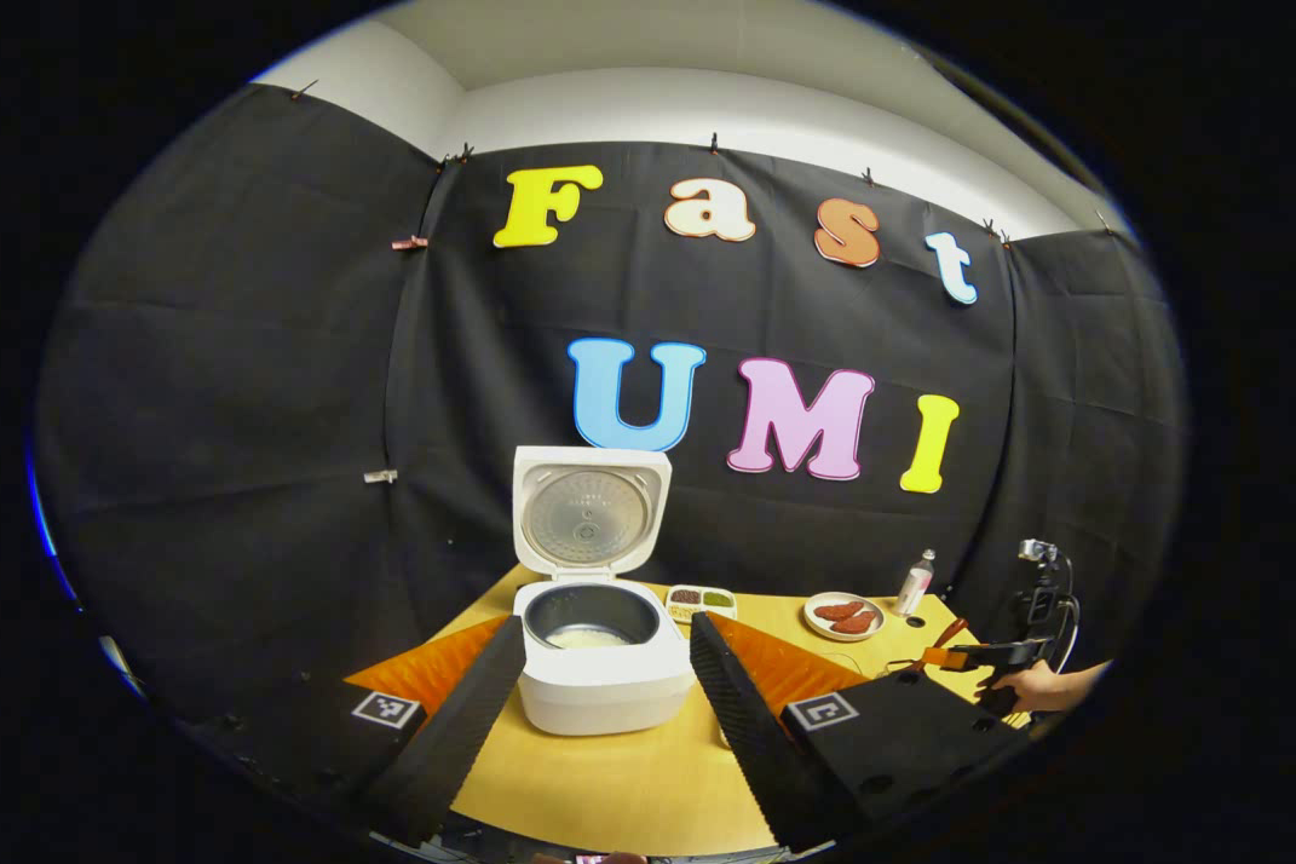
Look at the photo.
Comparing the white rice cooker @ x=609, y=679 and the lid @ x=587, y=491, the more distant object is the lid.
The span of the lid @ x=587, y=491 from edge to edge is 237 millimeters.
